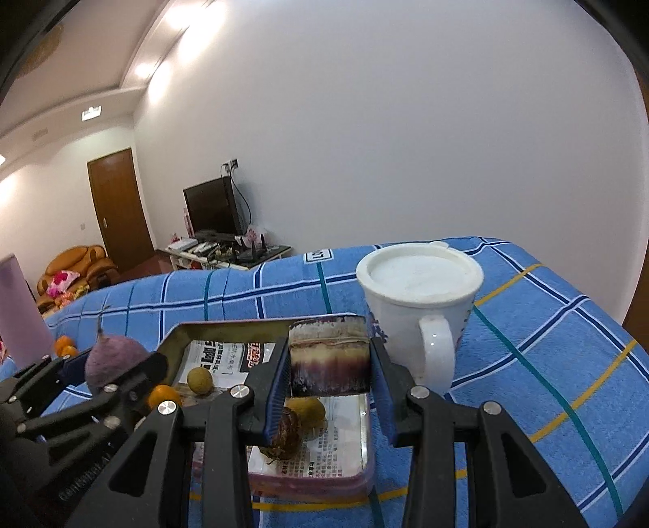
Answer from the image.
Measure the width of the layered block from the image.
Approximately 0.034 m.

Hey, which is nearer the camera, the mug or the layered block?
I'd say the layered block.

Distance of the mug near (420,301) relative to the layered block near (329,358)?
Best guess: 0.077 m.

